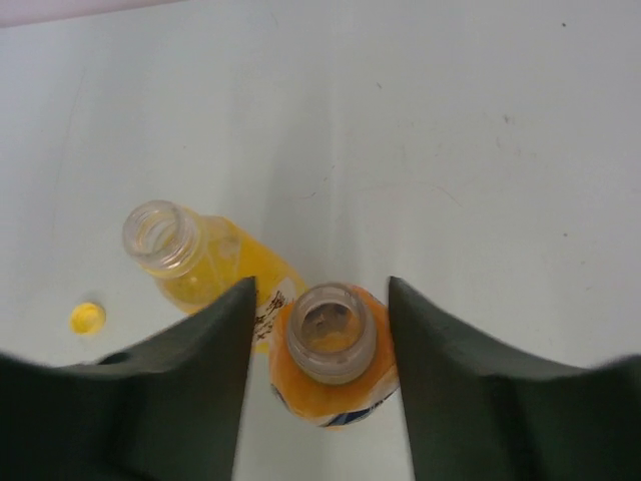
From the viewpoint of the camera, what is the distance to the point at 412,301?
0.384ft

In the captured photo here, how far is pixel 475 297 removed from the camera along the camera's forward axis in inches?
13.28

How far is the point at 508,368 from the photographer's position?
6.8 cm

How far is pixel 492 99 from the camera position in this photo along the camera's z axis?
402 millimetres

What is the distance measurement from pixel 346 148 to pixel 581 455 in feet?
1.258

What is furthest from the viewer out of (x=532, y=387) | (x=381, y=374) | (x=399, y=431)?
(x=399, y=431)

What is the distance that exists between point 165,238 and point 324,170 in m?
0.263

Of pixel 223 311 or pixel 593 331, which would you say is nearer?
pixel 223 311

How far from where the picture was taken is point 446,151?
0.389m

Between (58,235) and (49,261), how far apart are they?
2.9 cm

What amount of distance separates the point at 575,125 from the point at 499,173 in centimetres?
9.2

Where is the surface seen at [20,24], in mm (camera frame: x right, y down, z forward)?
(-437, -313, 558)

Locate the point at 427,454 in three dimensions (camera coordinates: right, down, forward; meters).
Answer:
(0.025, 0.052, 0.096)

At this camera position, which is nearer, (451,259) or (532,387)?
(532,387)

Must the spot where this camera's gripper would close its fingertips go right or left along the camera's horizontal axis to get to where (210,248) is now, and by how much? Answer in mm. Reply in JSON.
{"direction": "left", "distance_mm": 49}

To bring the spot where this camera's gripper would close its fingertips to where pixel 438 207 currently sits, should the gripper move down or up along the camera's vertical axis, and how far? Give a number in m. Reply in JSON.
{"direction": "up", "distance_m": 0.050}

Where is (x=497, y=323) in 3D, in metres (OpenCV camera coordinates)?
(0.145, 0.068, 0.327)

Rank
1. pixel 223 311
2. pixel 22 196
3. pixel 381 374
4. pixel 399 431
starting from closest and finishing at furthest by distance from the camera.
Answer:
1. pixel 223 311
2. pixel 381 374
3. pixel 399 431
4. pixel 22 196

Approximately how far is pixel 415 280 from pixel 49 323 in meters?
0.361

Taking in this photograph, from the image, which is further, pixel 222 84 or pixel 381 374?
pixel 222 84

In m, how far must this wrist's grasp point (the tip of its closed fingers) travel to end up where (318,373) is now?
0.034

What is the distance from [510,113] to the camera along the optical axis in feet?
1.290

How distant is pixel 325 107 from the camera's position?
1.408ft

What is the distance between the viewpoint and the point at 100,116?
1.554 feet

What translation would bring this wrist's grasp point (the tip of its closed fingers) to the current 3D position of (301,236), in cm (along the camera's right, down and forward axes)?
(-2.1, -2.2, 23.0)

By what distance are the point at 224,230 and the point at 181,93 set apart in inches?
13.90

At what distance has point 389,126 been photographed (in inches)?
16.09
